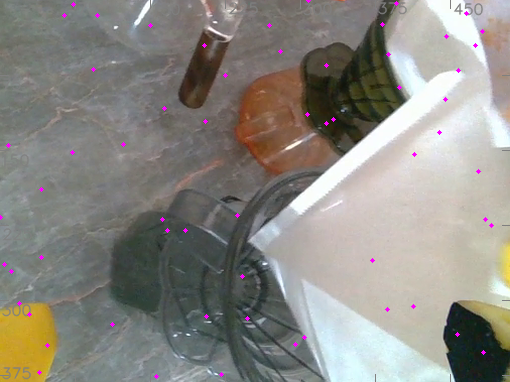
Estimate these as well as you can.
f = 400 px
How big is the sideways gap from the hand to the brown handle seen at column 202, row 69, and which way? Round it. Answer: 3 centimetres left, more or less.
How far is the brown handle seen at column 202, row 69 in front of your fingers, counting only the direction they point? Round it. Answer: 22 centimetres more.
